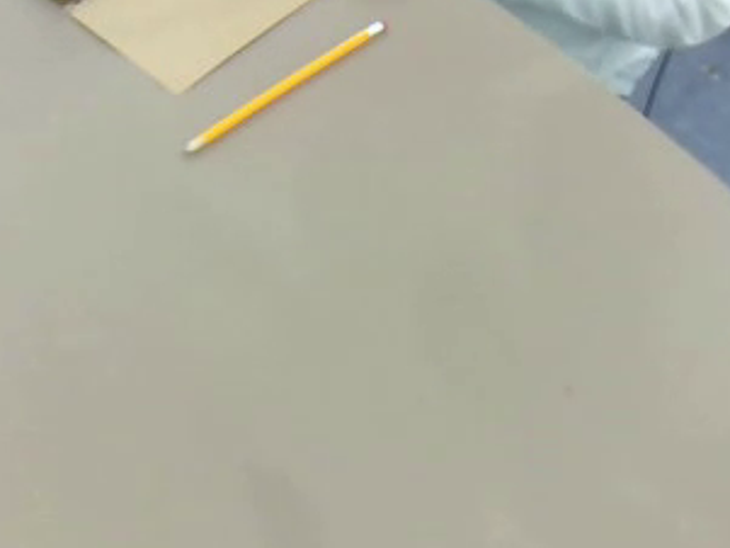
Work out which of the surface at (90, 195) and the surface at (411, 544) is closer to the camera. Return JSON.
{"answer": "surface at (411, 544)"}
farther from camera: the surface at (549, 161) than the surface at (525, 18)? Return JSON.
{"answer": false}
Find the depth of the surface at (146, 200). (in cm) Round it. Return JSON.
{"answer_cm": 56}
Would you say the surface at (578, 253) sits under 90 centimetres away from the camera? Return JSON.
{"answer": true}
Estimate the distance between the camera and the surface at (190, 212). (in cm) Round it. Return JSON.
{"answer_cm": 56}
